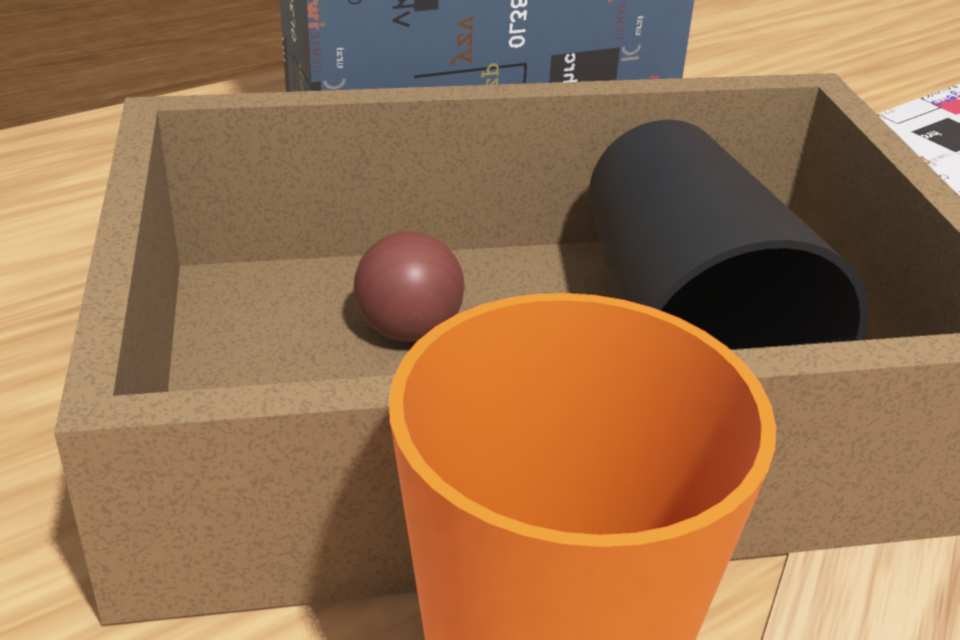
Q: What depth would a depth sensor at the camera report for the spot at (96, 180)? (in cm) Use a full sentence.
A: The distance between the lens and the spot at (96, 180) is 54.3 cm.
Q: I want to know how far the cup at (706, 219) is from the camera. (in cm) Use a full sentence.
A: The z-distance from the camera to the cup at (706, 219) is 37.2 cm.
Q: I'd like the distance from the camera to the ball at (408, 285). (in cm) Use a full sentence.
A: In this image, the depth of the ball at (408, 285) is roughly 41.1 cm.
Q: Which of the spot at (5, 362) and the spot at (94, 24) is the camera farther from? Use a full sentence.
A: In terms of distance to the camera, between the spot at (5, 362) and the spot at (94, 24) the larger belongs to the spot at (94, 24).
